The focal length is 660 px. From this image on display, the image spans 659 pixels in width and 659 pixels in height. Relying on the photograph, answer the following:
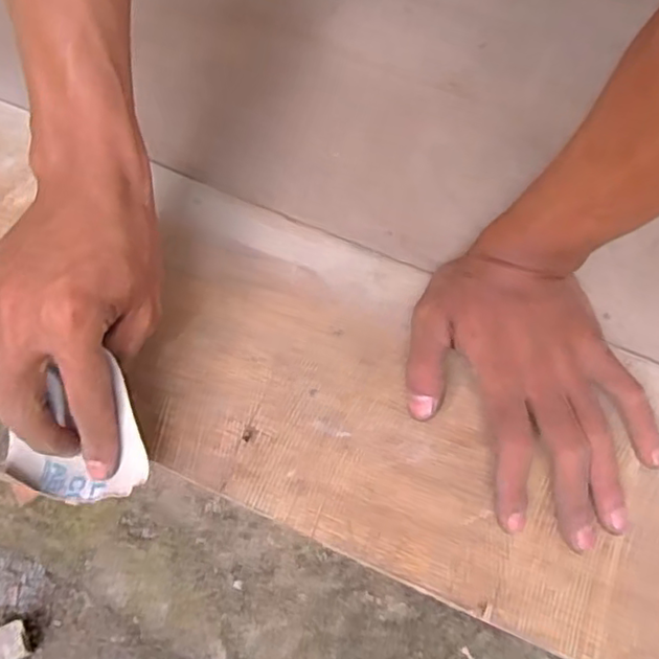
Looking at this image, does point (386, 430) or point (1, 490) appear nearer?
point (386, 430)

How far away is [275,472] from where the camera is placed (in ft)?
1.181

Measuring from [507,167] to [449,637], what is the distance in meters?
0.626

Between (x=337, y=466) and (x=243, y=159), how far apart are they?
21.0 centimetres

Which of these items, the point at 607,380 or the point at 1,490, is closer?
the point at 607,380

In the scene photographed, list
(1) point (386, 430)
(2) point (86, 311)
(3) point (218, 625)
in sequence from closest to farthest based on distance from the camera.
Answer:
(2) point (86, 311), (1) point (386, 430), (3) point (218, 625)

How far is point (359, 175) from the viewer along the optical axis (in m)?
0.446

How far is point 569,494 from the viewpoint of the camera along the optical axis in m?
0.346

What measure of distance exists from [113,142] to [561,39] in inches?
14.69

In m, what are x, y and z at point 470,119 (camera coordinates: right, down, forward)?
(0.102, -0.153, 0.470)

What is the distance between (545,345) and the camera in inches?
14.21

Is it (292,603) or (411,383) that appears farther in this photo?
(292,603)

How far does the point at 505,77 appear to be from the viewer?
1.599ft

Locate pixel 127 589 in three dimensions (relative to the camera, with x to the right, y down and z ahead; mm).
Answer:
(-256, 324, 854)

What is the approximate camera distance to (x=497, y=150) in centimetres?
45.8

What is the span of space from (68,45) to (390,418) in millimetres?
251

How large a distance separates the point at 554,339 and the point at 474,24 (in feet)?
0.937

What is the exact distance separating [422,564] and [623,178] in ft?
0.686

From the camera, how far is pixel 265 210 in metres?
0.421

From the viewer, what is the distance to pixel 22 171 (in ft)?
1.381

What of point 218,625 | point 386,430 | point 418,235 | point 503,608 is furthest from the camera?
point 218,625

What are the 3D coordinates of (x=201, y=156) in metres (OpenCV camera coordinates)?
(-0.084, -0.115, 0.425)

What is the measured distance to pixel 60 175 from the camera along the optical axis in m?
0.307
